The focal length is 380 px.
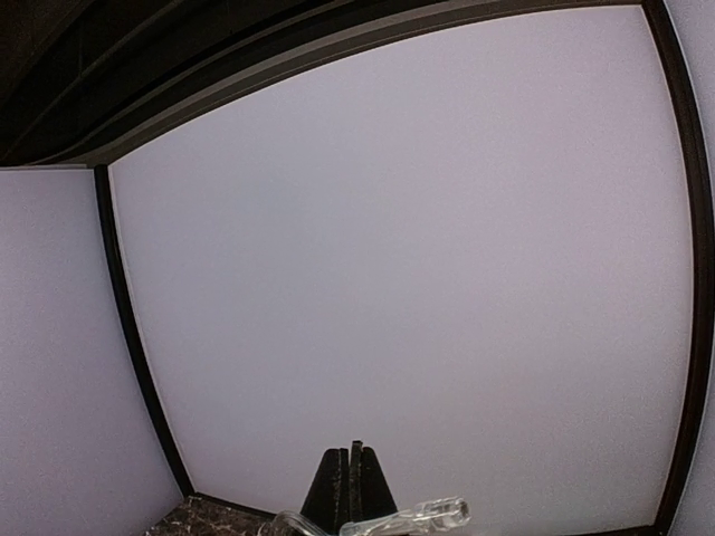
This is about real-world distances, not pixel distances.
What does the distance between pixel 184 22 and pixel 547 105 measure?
104.35 inches

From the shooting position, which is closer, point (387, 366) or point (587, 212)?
point (587, 212)

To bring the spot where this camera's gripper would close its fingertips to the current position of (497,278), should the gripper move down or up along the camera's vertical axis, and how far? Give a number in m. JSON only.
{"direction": "up", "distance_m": 0.037}

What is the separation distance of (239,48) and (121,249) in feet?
6.231

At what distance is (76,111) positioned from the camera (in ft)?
9.057

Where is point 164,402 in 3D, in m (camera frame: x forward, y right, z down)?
(0.904, -0.488, 0.358)

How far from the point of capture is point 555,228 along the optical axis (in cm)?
50.5

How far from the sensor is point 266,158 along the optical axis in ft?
2.177

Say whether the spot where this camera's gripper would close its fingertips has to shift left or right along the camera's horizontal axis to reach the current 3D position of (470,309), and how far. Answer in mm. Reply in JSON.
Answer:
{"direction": "right", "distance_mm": 192}

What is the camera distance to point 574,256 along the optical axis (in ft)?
1.639

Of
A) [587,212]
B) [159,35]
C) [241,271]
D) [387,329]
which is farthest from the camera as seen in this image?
[159,35]

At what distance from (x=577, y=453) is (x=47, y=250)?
1161 millimetres

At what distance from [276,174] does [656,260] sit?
649mm

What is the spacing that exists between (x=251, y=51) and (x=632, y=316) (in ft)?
8.029

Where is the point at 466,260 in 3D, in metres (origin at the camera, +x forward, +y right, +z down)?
(0.564, 0.181, -0.012)

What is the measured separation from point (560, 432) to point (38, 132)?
4247 millimetres

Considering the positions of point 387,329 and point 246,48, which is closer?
point 387,329

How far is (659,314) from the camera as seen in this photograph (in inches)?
17.93

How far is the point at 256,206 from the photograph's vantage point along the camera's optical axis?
2.257 feet

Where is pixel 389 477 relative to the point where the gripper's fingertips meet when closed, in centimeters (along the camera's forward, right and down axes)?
(58.7, 8.3, 36.2)

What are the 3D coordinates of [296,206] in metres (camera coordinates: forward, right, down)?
(0.656, -0.088, -0.109)

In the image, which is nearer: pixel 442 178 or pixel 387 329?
pixel 442 178

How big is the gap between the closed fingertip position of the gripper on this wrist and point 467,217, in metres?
0.510

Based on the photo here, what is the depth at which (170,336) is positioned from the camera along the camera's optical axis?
0.844 m

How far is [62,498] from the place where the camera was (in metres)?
0.593

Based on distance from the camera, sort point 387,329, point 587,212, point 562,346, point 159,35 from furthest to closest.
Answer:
1. point 159,35
2. point 387,329
3. point 562,346
4. point 587,212

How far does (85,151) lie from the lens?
288.4 centimetres
